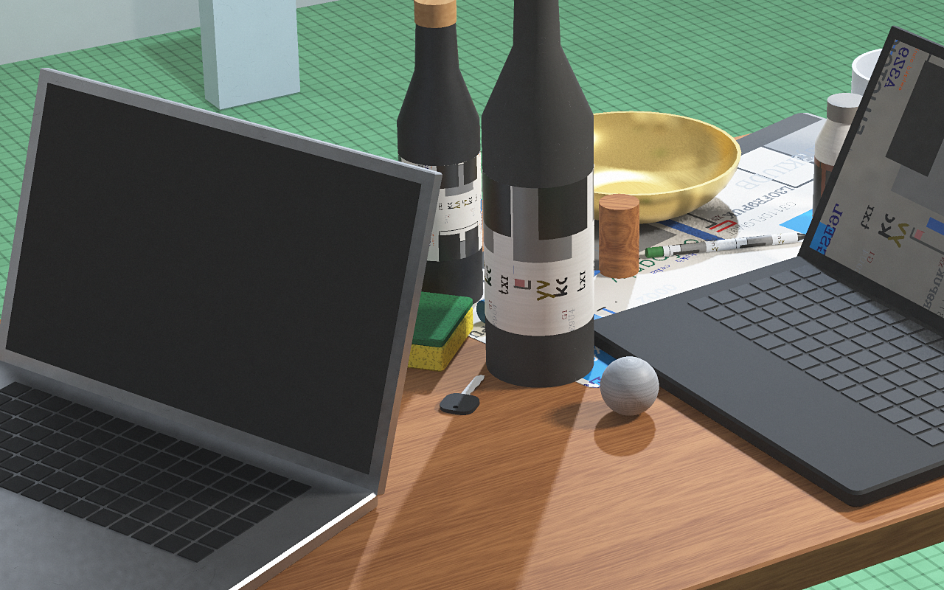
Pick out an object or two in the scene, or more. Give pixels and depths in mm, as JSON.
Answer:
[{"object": "ball", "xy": [629, 386], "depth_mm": 1832}]

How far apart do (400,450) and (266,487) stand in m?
0.109

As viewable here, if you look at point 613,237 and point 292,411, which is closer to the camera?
point 292,411

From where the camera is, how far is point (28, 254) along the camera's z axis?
1.905 m

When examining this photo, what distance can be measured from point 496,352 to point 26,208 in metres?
0.341

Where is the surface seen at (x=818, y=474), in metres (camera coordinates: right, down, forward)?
(0.222, 0.115, 1.756)

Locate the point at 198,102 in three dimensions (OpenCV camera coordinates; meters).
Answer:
(-0.435, -0.305, 4.353)

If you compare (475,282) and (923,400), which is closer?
(923,400)

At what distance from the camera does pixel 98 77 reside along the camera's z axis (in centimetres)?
446.5

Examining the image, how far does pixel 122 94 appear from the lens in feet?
6.078

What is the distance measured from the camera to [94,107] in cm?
186.6

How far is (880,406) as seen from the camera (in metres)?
1.832

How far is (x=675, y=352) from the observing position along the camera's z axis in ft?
6.277

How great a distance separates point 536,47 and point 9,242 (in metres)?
2.186

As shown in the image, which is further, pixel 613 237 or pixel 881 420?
pixel 613 237

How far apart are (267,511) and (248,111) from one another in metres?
2.635

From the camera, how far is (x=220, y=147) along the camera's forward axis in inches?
71.10

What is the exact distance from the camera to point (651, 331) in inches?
76.50
